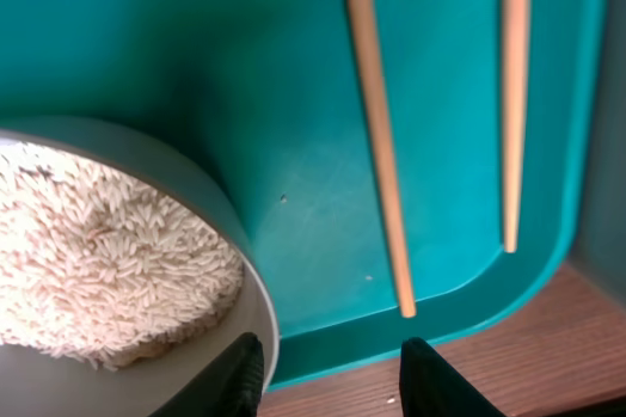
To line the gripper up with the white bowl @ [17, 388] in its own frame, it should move 11 cm left and 4 cm down.
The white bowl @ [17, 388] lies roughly 12 cm from the fingertips.
